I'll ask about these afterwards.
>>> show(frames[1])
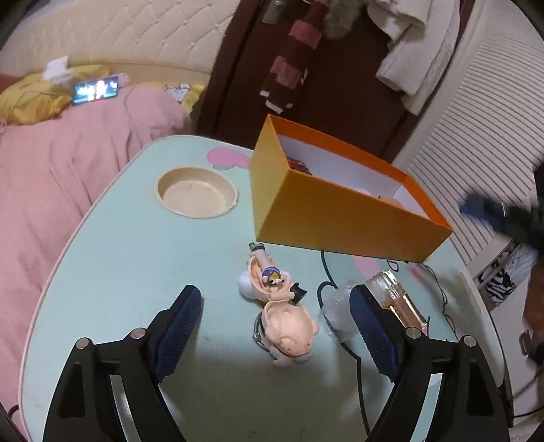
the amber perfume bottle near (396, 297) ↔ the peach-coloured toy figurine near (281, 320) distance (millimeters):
113
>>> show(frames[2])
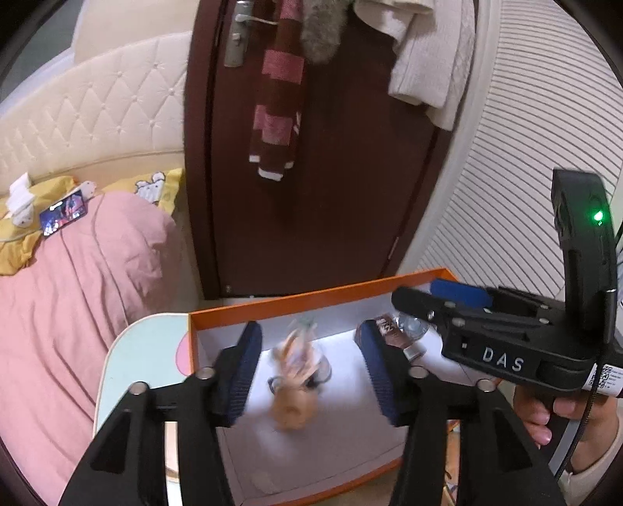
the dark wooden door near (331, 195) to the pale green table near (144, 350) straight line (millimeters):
644
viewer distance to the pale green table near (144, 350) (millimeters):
168
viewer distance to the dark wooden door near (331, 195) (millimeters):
704
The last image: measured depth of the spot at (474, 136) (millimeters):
554
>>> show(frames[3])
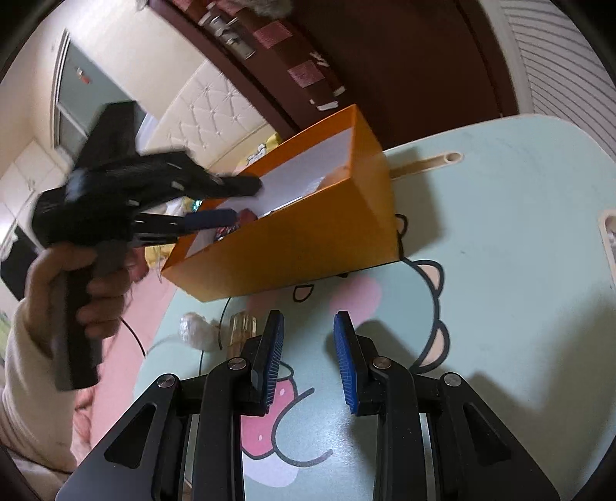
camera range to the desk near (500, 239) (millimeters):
102
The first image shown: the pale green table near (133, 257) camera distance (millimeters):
119
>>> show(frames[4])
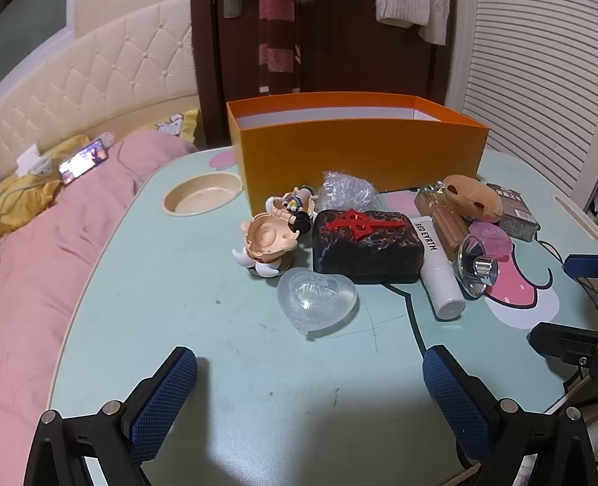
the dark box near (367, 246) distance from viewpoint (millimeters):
129
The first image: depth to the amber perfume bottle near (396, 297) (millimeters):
156
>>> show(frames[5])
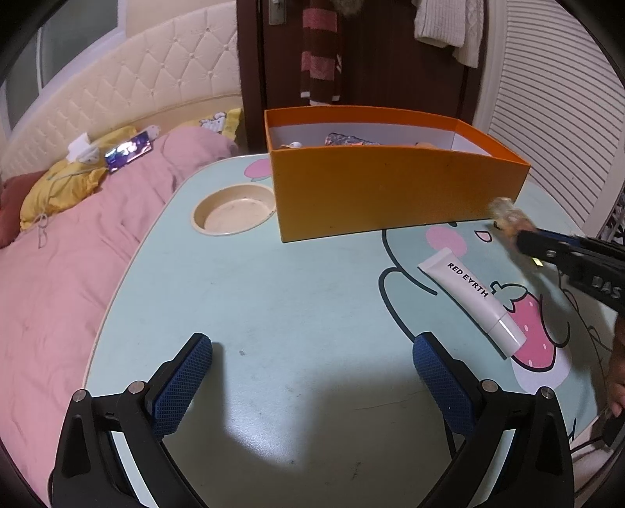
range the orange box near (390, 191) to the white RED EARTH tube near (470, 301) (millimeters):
85
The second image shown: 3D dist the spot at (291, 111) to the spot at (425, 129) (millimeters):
424
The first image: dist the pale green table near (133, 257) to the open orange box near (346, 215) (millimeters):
155
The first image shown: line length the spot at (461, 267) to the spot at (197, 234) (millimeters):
463
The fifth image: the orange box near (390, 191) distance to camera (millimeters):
147
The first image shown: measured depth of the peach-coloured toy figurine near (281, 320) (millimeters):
106
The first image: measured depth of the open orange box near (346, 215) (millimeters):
162
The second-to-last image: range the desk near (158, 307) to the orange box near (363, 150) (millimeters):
173
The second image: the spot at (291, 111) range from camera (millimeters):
458
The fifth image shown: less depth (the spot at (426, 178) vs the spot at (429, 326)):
spot at (429, 326)
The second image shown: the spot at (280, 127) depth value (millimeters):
469
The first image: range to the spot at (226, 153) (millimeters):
260
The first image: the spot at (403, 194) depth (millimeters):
291
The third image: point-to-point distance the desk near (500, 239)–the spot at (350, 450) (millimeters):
140
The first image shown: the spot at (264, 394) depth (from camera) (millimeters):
88
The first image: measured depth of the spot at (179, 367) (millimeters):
85
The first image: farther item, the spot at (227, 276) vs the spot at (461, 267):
spot at (461, 267)
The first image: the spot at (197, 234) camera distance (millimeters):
154
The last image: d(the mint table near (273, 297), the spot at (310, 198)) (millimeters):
62
